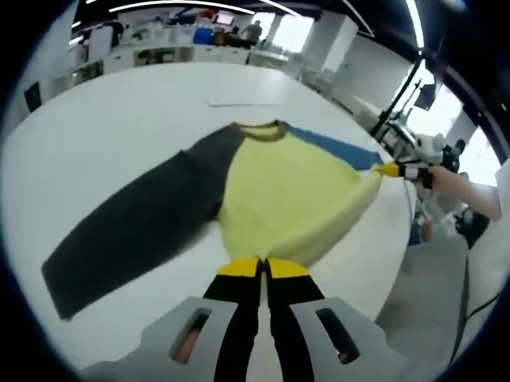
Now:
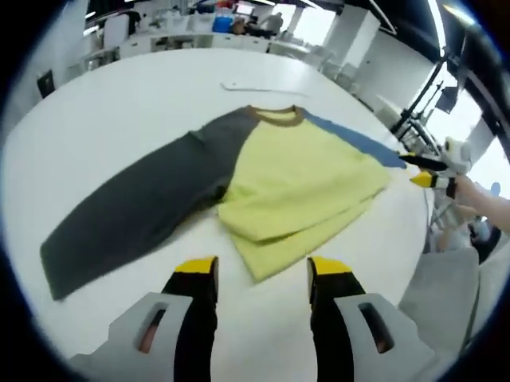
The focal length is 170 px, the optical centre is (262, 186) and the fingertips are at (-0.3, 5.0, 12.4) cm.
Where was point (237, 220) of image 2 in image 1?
[235, 234]
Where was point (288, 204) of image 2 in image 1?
[279, 215]
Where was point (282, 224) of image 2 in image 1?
[276, 235]
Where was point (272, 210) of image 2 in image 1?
[265, 222]
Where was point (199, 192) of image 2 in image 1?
[195, 210]
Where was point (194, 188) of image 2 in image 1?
[190, 206]
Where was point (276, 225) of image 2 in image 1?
[271, 236]
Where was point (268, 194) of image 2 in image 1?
[260, 208]
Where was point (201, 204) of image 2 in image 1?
[197, 220]
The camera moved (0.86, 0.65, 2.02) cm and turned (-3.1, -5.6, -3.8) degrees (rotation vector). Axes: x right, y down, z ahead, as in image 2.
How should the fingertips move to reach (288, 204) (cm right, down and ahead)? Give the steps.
Match in image 1: (279, 215)
Lens distortion: small
Without the rotation = (279, 215) rotated by (3.1, 5.6, 3.8) degrees = (294, 208)
Disparity in x = 294 − 288 = 6 px, too small to triangulate
Estimated depth ≈ 20.4 cm
Right of the camera = (x − centre x) × depth ÷ focal length = (288 − 262) × 20.4 ÷ 170 = 3.1 cm
Down from the camera = (y − centre y) × depth ÷ focal length = (204 − 186) × 20.4 ÷ 170 = 2.2 cm
From the fingertips = (right, down, depth) − fingertips = (3.1, 2.2, 20.4) − (-0.3, 5.0, 12.4) = (3.4, -2.8, 8.0) cm
Would closing now pinch that exact spot? no
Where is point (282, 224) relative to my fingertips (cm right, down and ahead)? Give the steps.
Match in image 1: (276, 235)
Lens distortion: small
Without the rotation = (276, 235) rotated by (3.1, 5.6, 3.8) degrees = (290, 227)
Disparity in x = 290 − 282 = 8 px, too small to triangulate
Estimated depth ≈ 18.4 cm
Right of the camera ≈ 2.3 cm
Down from the camera ≈ 4.3 cm
From the fingertips = (right, down, depth) − fingertips = (2.3, 4.3, 18.4) − (-0.3, 5.0, 12.4) = (2.6, -0.7, 6.0) cm
Would closing now pinch that exact spot? no
